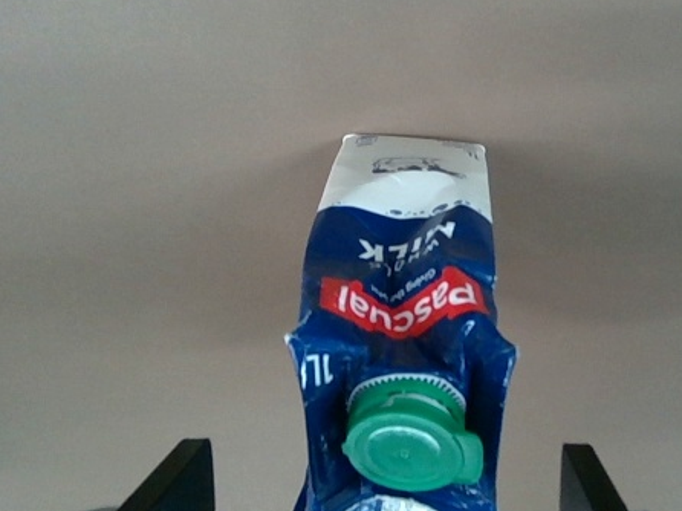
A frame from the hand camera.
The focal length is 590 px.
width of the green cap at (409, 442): 30 mm
